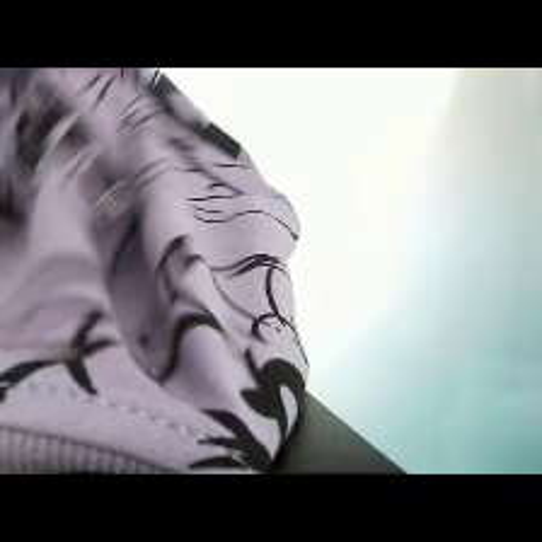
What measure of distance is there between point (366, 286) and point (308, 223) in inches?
2.38

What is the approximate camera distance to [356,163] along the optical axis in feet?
1.281

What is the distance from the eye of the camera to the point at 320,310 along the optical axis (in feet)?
1.273

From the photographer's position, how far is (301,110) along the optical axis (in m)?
0.389

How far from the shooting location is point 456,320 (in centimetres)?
39.4

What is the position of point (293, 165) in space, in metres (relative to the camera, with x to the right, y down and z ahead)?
(0.041, -0.095, 0.388)

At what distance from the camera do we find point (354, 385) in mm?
390

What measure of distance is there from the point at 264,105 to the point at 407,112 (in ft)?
0.332

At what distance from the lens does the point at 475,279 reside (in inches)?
15.54

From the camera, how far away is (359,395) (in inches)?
15.38

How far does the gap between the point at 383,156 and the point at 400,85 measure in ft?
0.168

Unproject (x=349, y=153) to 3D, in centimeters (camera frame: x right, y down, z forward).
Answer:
(8.1, -10.4, 39.0)

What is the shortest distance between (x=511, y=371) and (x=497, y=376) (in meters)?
0.011

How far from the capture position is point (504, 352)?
1.300 ft

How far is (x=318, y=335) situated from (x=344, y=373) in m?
0.033

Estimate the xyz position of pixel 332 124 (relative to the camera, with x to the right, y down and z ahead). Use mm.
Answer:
(69, -124, 390)

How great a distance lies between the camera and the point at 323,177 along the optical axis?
389mm

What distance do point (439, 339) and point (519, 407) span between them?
75mm
